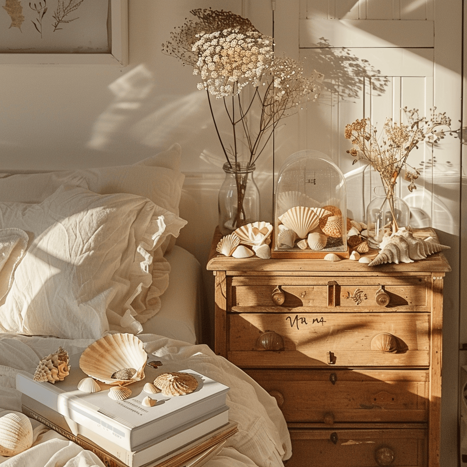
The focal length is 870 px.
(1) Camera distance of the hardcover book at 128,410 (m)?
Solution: 1.37
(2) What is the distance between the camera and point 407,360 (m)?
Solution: 1.92
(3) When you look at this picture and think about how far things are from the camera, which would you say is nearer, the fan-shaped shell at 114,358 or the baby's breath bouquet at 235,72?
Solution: fan-shaped shell
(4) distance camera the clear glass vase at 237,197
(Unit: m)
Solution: 2.07
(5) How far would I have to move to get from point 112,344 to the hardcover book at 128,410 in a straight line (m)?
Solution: 0.19
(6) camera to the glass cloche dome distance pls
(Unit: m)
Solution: 1.97
